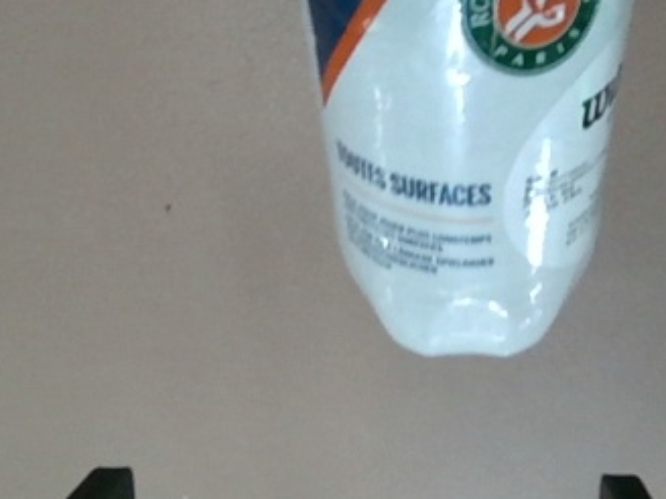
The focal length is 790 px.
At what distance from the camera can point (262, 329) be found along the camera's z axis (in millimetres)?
344

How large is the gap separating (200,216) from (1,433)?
22.1 centimetres

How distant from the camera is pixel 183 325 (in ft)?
1.14

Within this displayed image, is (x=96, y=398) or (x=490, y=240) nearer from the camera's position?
(x=490, y=240)

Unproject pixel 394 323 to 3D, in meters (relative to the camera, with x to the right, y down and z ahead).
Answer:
(0.018, 0.021, 0.221)

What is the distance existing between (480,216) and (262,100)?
102 mm

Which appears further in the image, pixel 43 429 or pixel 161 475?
pixel 161 475

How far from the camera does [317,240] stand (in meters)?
0.30

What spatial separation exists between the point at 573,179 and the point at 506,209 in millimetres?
18

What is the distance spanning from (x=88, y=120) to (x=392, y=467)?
0.25m

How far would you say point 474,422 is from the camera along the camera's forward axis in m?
0.38

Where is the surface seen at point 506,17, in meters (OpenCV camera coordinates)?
(0.032, -0.042, 0.139)

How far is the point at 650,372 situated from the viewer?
0.34 m

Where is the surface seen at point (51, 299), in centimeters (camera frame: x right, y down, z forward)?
(-11.6, 2.0, 34.4)

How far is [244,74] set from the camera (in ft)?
0.80

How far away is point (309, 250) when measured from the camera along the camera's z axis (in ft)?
0.99

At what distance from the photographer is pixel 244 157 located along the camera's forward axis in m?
0.27

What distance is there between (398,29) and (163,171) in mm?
152

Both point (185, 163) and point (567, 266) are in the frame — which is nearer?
point (567, 266)

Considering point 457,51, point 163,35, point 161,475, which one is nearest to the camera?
point 457,51

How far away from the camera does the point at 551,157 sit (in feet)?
0.55

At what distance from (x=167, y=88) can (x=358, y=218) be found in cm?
9.1

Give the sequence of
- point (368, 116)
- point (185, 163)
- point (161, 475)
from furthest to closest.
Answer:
1. point (161, 475)
2. point (185, 163)
3. point (368, 116)
